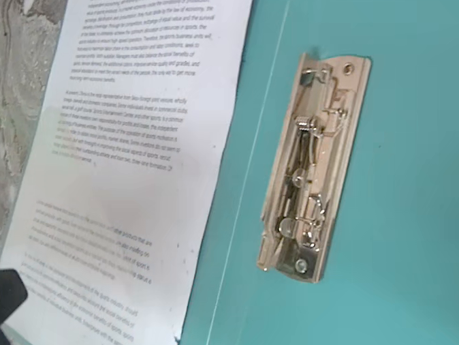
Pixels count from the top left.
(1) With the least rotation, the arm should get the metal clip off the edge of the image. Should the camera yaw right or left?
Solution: left
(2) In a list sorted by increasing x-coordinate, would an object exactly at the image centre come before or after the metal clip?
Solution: before
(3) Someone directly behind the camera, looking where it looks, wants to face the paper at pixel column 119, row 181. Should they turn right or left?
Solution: left
